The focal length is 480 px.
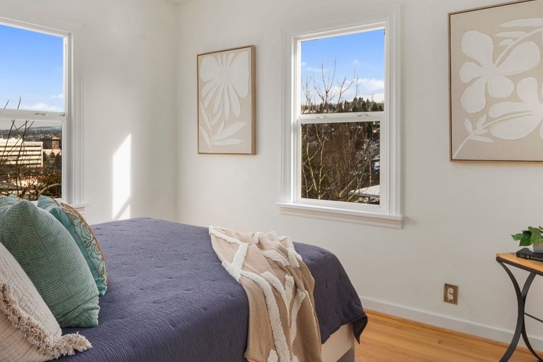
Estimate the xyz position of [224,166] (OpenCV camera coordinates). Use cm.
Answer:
(-42, -14, 424)

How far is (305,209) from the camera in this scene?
12.4 ft

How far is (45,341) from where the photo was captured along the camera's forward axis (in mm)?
1200

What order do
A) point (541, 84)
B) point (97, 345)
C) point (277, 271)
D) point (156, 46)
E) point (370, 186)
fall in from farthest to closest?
point (156, 46)
point (370, 186)
point (541, 84)
point (277, 271)
point (97, 345)

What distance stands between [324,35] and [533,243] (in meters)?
1.98

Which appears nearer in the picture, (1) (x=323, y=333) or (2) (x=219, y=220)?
(1) (x=323, y=333)

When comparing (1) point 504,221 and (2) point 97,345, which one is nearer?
(2) point 97,345

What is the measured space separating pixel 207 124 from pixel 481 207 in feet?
7.51

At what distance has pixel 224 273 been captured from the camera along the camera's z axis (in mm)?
1986

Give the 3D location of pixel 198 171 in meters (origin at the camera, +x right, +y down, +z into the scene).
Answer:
(-0.68, -0.10, 4.42)

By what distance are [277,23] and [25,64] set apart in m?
1.98

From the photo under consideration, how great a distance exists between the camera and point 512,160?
2.97 m

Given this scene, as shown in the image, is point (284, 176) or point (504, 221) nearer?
point (504, 221)

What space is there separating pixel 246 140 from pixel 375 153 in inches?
42.8

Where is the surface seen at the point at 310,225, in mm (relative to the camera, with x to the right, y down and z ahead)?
(284, 333, 3814)

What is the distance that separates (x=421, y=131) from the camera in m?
3.29

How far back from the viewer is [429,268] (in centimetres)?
335

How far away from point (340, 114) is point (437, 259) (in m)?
1.20

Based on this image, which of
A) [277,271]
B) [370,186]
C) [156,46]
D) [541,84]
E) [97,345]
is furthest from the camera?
[156,46]

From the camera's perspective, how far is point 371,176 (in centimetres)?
357

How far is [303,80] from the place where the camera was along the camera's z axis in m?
3.83

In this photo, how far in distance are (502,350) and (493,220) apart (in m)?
0.74

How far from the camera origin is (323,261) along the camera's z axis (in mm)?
2350
